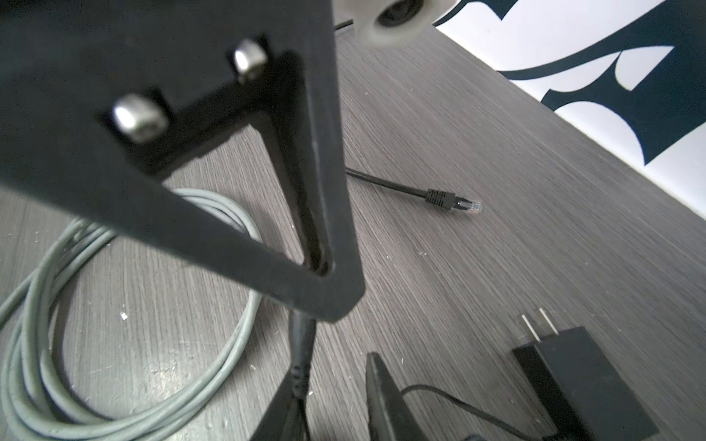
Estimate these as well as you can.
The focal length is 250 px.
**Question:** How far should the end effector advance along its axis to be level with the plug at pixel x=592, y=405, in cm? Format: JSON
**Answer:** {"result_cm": 1.2}

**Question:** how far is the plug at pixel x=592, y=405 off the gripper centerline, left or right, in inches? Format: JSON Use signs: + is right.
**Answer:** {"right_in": 5.3}

